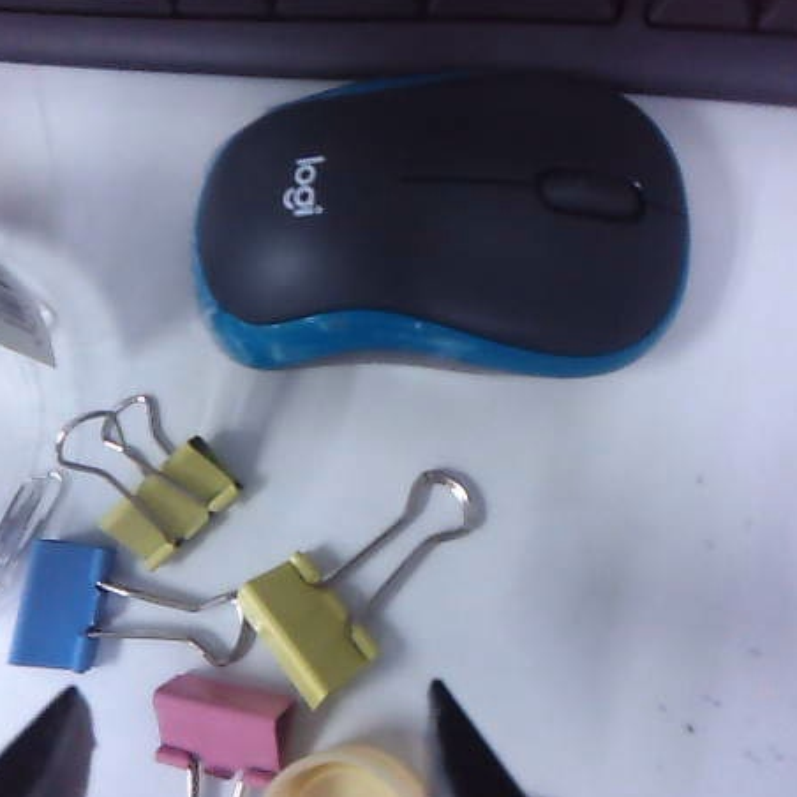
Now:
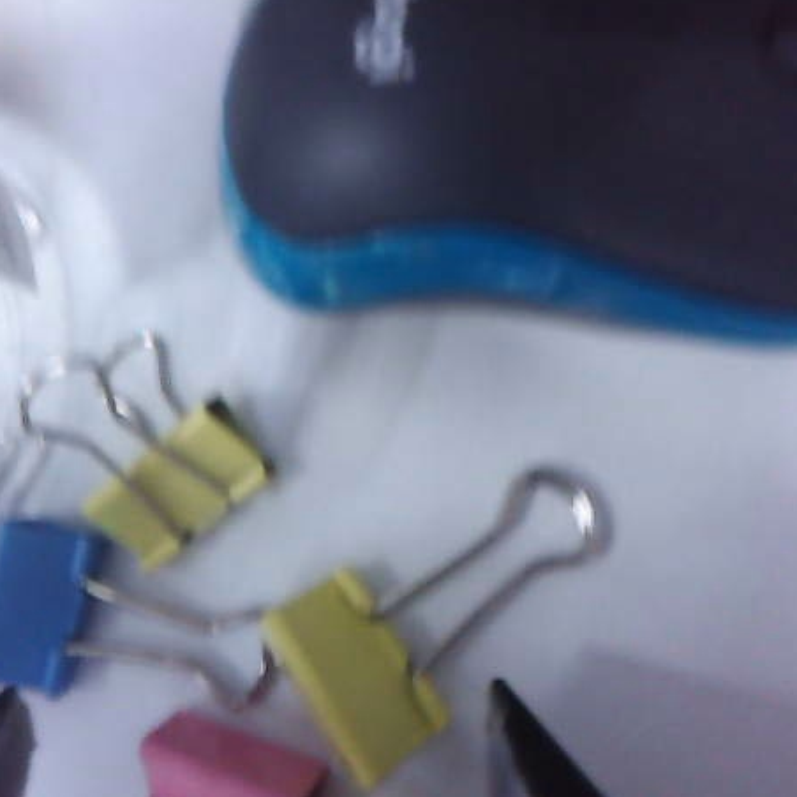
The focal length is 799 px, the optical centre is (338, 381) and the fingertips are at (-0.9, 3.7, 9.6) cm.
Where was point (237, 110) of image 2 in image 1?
[205, 237]
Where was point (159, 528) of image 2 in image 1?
[158, 535]
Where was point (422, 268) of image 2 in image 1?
[338, 337]
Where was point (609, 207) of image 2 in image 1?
[456, 295]
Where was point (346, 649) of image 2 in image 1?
[302, 611]
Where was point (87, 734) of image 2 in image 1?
[108, 697]
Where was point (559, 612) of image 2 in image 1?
[451, 570]
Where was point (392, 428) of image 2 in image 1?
[327, 448]
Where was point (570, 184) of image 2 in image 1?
[431, 281]
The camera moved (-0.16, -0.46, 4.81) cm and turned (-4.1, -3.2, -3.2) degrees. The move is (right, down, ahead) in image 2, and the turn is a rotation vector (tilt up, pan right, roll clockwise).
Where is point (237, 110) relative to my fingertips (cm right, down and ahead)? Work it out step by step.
Same point in image 1: (205, 237)
Lens distortion: small
Corrected for the turn = (205, 237) rotated by (4.1, 3.2, 3.2) degrees = (259, 172)
Disparity in y = 172 - 110 = 62 px
Pixels from centre = 172 - 381 = -209 px
Depth = (focal length * move down - pixels from centre * move ahead) / disparity = (799 * (-0.46) - (-209) * 4.81) / 62 = (-367.54 - (-1005.29)) / 62 = 637.75 / 62 = 10.3 cm
Right of the camera = (x - centre x) * depth / focal length = (237 - 338) * 10.3 / 799 = -1.3 cm
Down from the camera = (y - centre y) * depth / focal length = (110 - 381) * 10.3 / 799 = -3.5 cm
From the fingertips = (right, down, depth) - fingertips = (-1.3, -3.5, 10.3) - (-0.9, 3.7, 9.6) = (-0.4, -7.2, 0.7) cm
Between the fingers? no
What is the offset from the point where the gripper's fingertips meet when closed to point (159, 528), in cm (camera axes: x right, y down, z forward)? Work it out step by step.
Same point in image 1: (158, 535)
Lens distortion: small
Corrected for the turn = (158, 535) rotated by (4.1, 3.2, 3.2) degrees = (199, 466)
Disparity in y = 466 - 528 = -62 px
Pixels from centre = 466 - 381 = 85 px
Depth = (focal length * move down - pixels from centre * move ahead) / disparity = (799 * (-0.46) - 85 * 4.81) / (-62) = (-367.54 - 408.85) / (-62) = -776.39 / (-62) = 12.5 cm
Right of the camera = (x - centre x) * depth / focal length = (159 - 338) * 12.5 / 799 = -2.8 cm
Down from the camera = (y - centre y) * depth / focal length = (528 - 381) * 12.5 / 799 = 2.3 cm
From the fingertips = (right, down, depth) - fingertips = (-2.8, 2.3, 12.5) - (-0.9, 3.7, 9.6) = (-1.9, -1.4, 2.9) cm
Between the fingers? no
